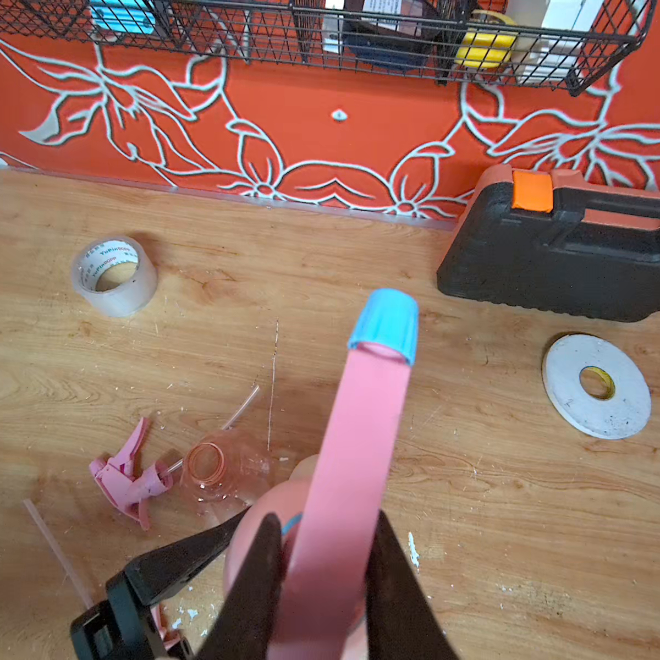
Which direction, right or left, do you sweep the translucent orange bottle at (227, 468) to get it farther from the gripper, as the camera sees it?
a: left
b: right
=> a
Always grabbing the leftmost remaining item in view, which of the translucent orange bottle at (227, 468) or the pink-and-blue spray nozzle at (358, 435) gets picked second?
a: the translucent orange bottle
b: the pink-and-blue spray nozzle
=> b
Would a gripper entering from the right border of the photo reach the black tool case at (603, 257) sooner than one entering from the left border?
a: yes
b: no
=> a
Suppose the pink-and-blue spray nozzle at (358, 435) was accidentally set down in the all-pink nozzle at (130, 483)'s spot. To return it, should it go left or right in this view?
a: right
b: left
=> a
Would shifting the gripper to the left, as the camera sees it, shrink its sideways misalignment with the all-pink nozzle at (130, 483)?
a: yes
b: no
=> a
